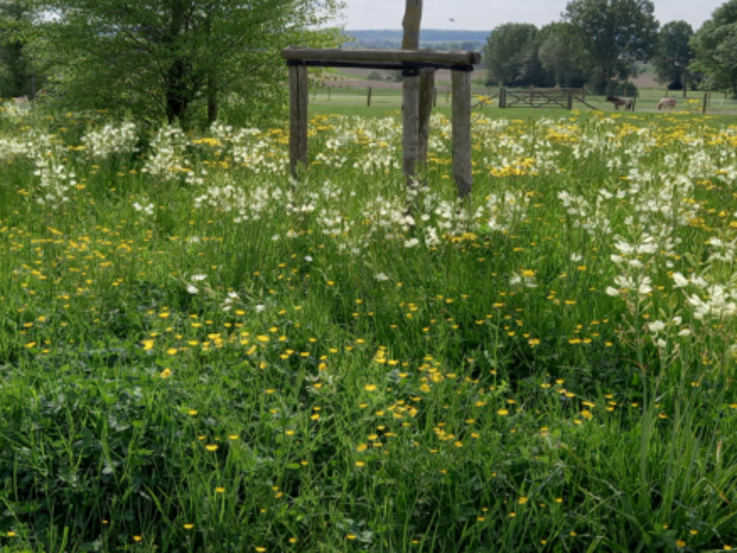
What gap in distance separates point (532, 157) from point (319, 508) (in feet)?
21.5

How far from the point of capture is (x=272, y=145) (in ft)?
34.9

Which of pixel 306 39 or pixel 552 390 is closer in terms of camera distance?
pixel 552 390

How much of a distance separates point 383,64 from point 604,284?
8.86ft

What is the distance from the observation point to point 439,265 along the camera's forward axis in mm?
5765

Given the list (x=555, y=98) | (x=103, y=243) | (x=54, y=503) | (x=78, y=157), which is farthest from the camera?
(x=555, y=98)

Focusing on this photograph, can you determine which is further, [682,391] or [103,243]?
[103,243]

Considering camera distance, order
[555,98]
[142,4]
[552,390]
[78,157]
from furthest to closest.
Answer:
[555,98]
[142,4]
[78,157]
[552,390]

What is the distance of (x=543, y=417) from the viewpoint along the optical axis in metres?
4.17

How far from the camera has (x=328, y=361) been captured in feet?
15.0

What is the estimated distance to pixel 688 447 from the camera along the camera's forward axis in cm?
361

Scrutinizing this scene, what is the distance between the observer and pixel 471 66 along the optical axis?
22.5 ft

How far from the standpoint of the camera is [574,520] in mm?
3481

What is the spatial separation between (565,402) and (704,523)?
3.64 feet

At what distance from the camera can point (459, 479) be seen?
11.8 ft

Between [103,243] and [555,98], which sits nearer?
[103,243]

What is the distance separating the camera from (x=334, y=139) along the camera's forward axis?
10531mm

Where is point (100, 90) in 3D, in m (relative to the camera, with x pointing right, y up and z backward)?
(-4.05, 2.82, -13.41)

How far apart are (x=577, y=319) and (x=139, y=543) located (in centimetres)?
262

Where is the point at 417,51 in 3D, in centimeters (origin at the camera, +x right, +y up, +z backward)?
(37, 173, -692)

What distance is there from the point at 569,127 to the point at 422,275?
727 cm

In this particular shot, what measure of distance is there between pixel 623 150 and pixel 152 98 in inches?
287

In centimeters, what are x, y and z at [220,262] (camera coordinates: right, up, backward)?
(-101, 10, -614)
